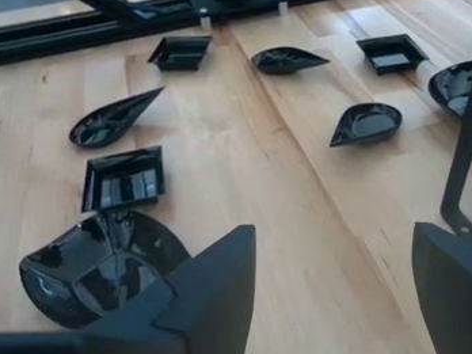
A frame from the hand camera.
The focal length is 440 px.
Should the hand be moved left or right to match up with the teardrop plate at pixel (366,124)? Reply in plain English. The lateral correction needed for the teardrop plate is to the right.
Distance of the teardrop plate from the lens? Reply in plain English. Seen from the camera, the teardrop plate lies at a depth of 38.7 cm.
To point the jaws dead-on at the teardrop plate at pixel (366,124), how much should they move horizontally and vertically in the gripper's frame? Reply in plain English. The in-plane displacement from the gripper axis to the teardrop plate at pixel (366,124) amounts to 5.1 cm right and 4.6 cm down.
